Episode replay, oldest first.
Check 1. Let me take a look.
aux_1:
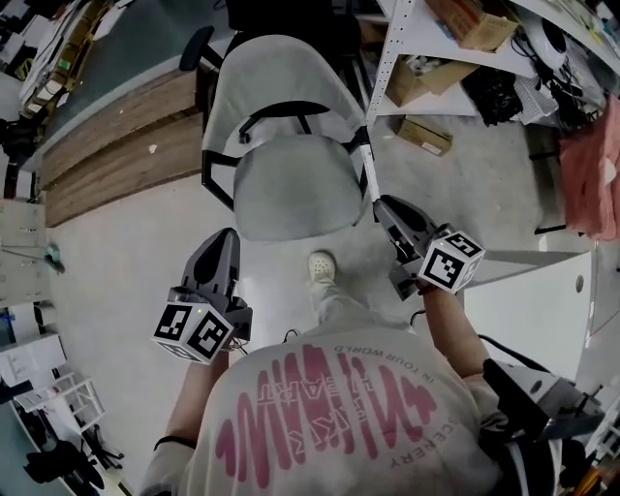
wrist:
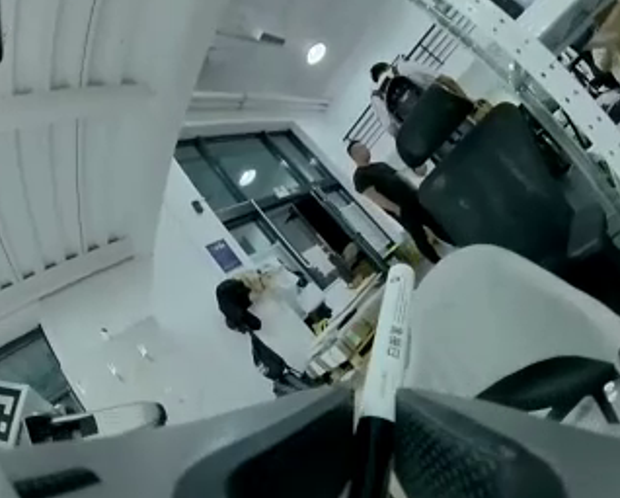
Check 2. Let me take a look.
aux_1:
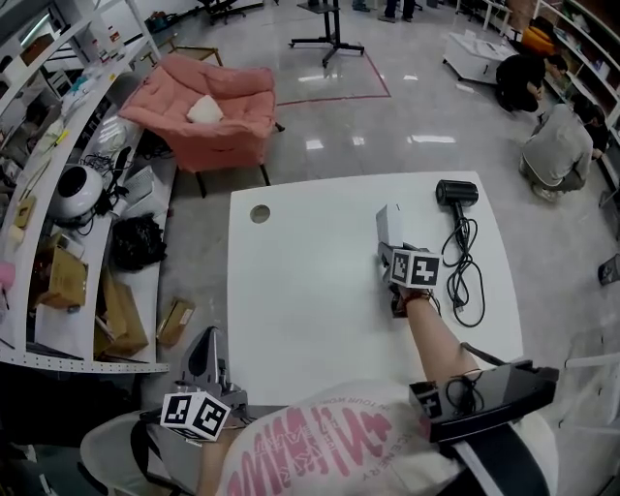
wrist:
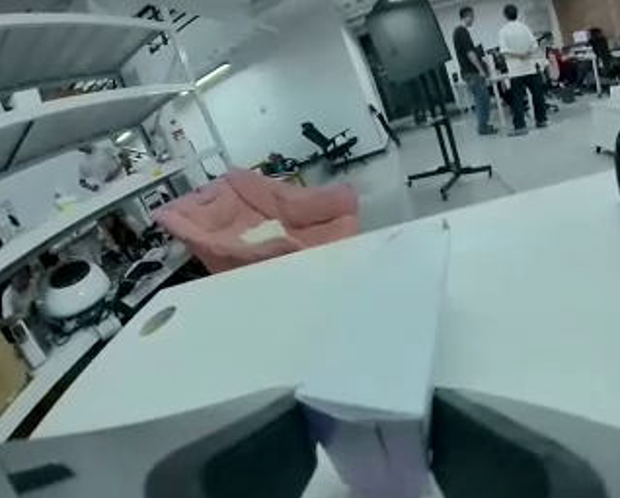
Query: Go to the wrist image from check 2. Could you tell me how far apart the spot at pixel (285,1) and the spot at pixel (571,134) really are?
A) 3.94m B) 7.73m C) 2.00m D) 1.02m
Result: A)
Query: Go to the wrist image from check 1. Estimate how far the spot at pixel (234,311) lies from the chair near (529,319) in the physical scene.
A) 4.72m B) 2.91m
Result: B)
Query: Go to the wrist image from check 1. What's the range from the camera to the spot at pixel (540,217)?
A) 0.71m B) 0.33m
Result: A)
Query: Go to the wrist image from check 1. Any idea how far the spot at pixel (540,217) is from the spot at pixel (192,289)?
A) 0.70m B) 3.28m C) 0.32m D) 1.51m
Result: B)
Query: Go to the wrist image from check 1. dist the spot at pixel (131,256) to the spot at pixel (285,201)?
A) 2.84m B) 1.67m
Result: A)
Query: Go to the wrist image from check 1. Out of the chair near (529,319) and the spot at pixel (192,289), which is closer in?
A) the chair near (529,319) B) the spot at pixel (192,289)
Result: A)
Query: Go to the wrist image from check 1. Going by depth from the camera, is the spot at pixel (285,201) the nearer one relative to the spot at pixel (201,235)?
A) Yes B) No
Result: B)
